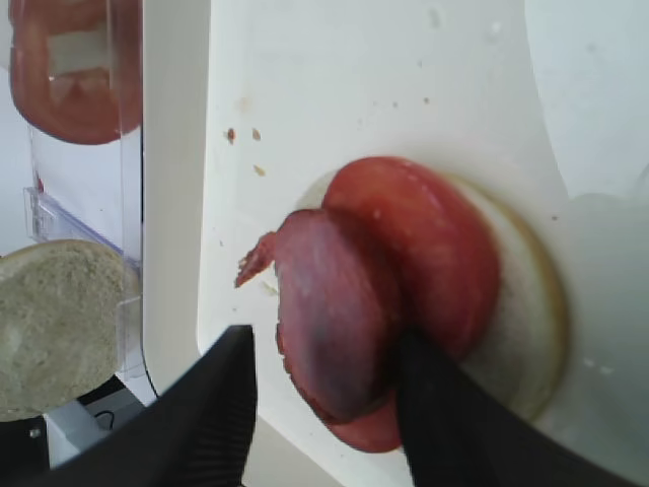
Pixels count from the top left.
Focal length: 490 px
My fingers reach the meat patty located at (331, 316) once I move 0.1 centimetres right, 1.1 centimetres up and 0.4 centimetres forward.
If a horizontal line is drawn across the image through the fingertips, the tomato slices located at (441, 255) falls above it.
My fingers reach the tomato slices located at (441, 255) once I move 2.8 centimetres right, 2.5 centimetres up and 0.9 centimetres forward.
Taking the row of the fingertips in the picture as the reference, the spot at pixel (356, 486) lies below it.
